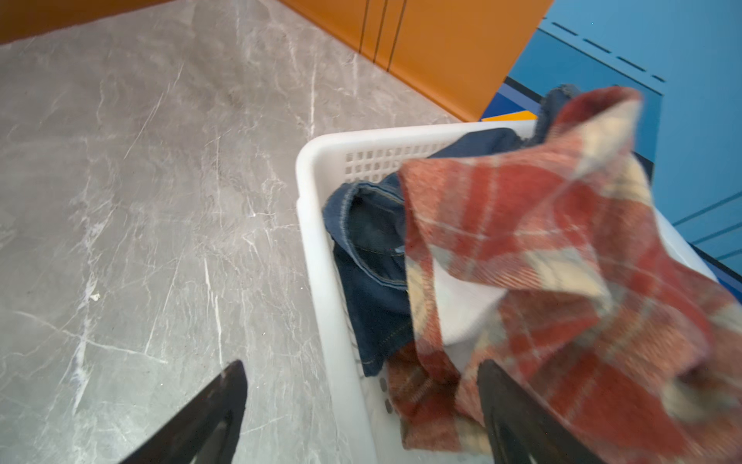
[request] Hey, are your fingertips off to the right of the dark blue denim skirt located at column 377, row 281? Reply YES or NO.
[reply] NO
[request] Which side of the image would the dark blue denim skirt located at column 377, row 281 move toward on its way to the red-and-cream plaid skirt located at column 542, row 225, the left or the right?
[reply] right
[request] Against the red-and-cream plaid skirt located at column 542, row 225 as a reference, what is the depth of the dark blue denim skirt located at column 377, row 281 relative to the camera? Answer farther or closer.
[reply] farther
[request] Should the gripper go down or up in the frame to widen its gap from the red-and-cream plaid skirt located at column 542, row 225?
[reply] down
